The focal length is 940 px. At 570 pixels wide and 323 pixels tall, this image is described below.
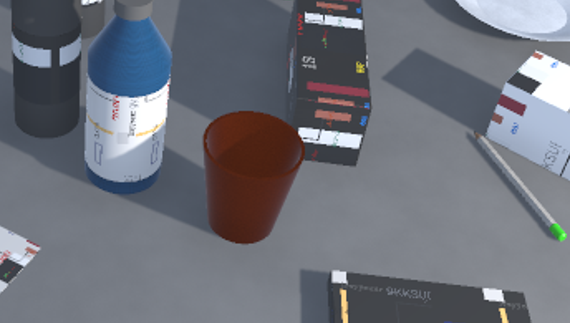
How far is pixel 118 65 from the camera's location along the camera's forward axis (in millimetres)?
722

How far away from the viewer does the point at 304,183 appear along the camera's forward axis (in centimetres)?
85.7

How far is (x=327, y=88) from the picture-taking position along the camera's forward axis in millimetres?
846

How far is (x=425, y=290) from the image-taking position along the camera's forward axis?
0.767 metres

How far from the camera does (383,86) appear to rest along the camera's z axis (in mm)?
982
